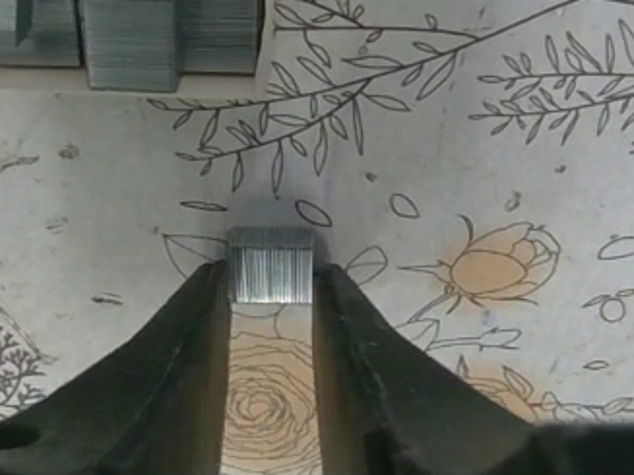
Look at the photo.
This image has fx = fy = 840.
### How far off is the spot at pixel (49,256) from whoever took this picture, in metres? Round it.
Approximately 0.15 m.

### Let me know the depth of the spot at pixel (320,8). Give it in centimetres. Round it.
Its depth is about 12 cm.

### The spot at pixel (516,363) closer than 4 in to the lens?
no

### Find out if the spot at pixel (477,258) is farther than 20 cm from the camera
no

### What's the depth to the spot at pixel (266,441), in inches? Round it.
Estimated at 7 in.

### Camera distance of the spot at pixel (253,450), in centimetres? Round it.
Its depth is about 18 cm.

